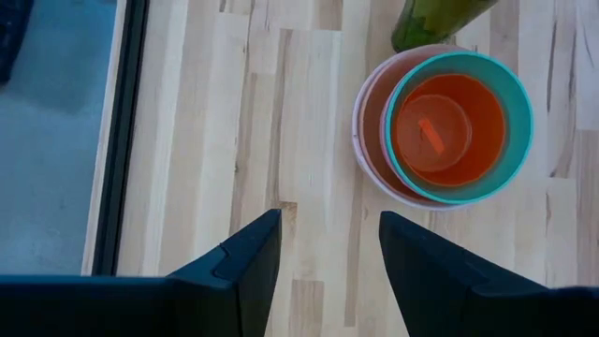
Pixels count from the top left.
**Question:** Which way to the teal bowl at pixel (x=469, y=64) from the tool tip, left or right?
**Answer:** Easy: right.

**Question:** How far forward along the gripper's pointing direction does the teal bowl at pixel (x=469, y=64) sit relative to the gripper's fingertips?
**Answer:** Estimated 23.3 cm.

